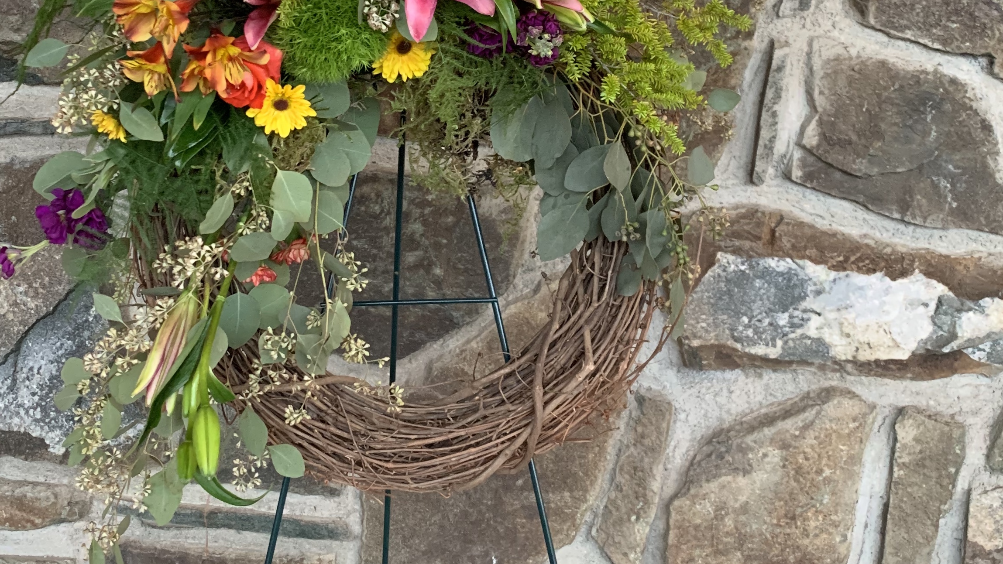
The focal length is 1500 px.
[request] I want to know how far the floral arrangement located at [360, 14] is from the woven twig wreath base located at [481, 406]. Roughly is fine.
[reply] ~0.37 meters
